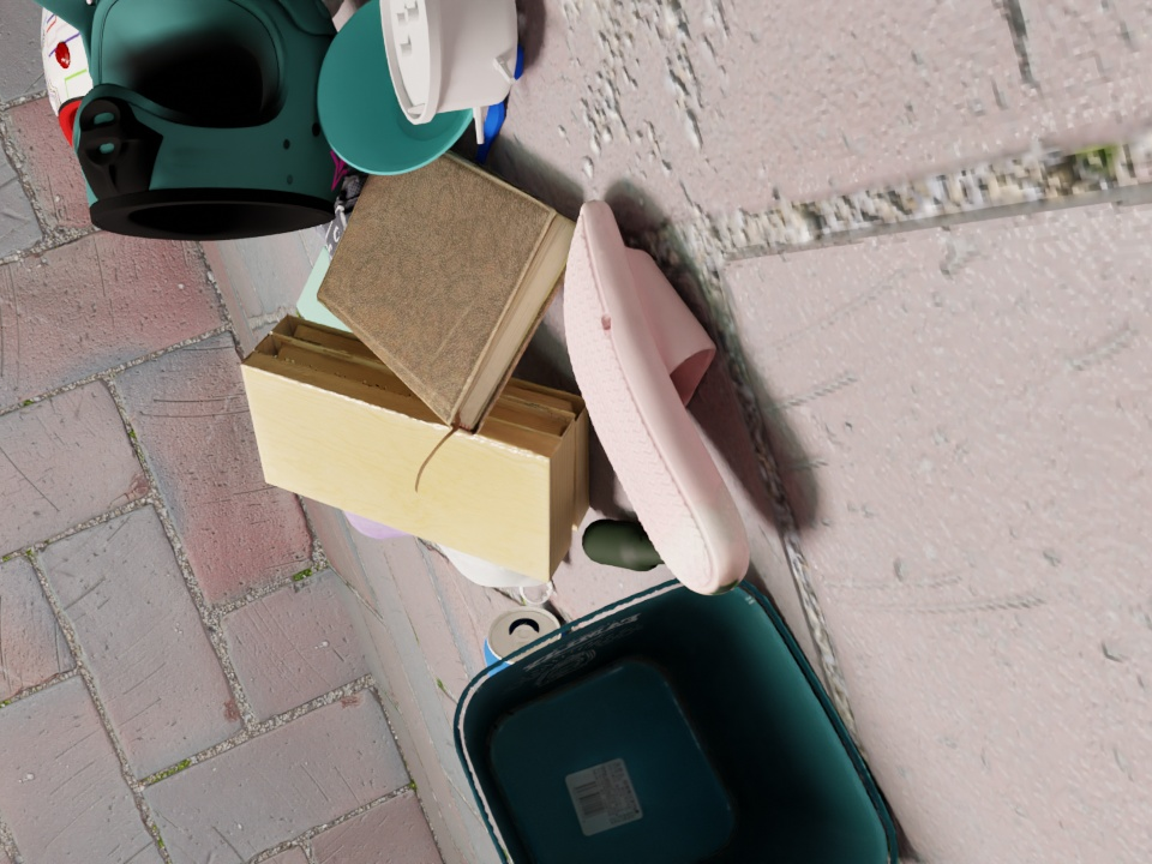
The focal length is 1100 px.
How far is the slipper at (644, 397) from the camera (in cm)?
58.5
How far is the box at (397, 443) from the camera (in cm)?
81.3
